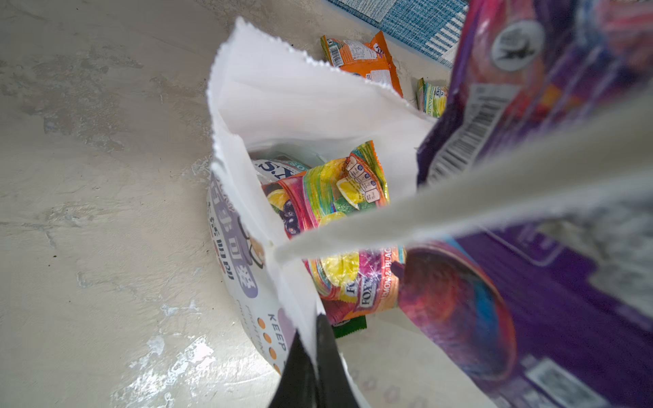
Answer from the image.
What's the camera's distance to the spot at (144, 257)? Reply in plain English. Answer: From the viewpoint of this photo, the spot at (144, 257) is 26.6 centimeters away.
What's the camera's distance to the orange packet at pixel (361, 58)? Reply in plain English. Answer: From the viewpoint of this photo, the orange packet at pixel (361, 58) is 41.9 centimeters away.
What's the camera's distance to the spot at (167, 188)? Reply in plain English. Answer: From the viewpoint of this photo, the spot at (167, 188) is 28.7 centimeters away.
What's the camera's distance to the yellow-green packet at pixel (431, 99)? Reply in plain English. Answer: From the viewpoint of this photo, the yellow-green packet at pixel (431, 99) is 50.6 centimeters away.
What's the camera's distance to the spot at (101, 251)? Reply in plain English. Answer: From the viewpoint of this photo, the spot at (101, 251) is 25.0 centimeters away.
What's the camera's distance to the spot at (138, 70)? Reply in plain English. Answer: From the viewpoint of this photo, the spot at (138, 70) is 29.4 centimeters away.
